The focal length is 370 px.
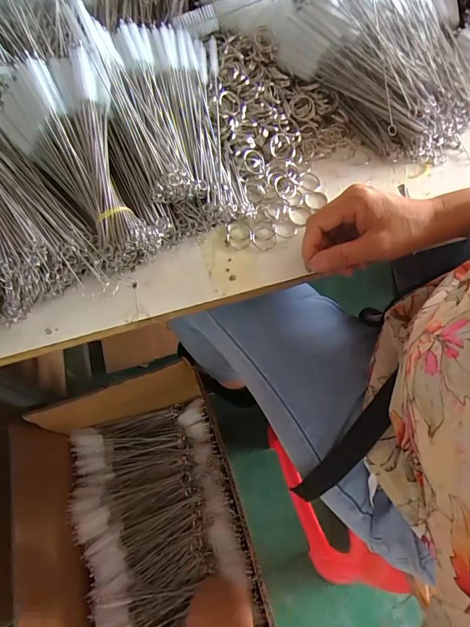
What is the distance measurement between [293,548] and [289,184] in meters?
0.840

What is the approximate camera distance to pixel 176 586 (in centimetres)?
64.8

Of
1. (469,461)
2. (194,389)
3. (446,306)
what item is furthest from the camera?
(194,389)

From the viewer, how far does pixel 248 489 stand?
0.929 metres

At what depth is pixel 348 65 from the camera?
407 millimetres

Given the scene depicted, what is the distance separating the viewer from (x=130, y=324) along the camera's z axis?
33.5 centimetres

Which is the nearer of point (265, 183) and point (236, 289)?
point (236, 289)

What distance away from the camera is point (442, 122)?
0.390 meters

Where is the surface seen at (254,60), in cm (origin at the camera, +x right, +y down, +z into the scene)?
(2.2, -28.7, 42.0)

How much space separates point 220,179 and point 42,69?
0.185m

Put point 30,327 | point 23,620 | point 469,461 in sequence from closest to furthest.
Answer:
point 469,461 → point 30,327 → point 23,620

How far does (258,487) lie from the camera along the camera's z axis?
935 millimetres

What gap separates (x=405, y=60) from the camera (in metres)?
0.388

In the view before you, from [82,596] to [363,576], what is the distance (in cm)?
47.8

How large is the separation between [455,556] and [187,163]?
0.342 m

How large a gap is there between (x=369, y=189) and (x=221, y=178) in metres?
0.141

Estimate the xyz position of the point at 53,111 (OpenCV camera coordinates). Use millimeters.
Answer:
(-165, -184, 337)

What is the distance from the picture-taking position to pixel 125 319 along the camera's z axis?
334 millimetres

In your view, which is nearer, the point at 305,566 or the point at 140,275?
the point at 140,275

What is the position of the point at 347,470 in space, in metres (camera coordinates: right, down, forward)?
(0.105, 0.147, 0.346)

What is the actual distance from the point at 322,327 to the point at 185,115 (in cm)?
26.3

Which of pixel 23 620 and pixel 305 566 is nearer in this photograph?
pixel 23 620

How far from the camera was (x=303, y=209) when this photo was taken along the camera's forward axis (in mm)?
386
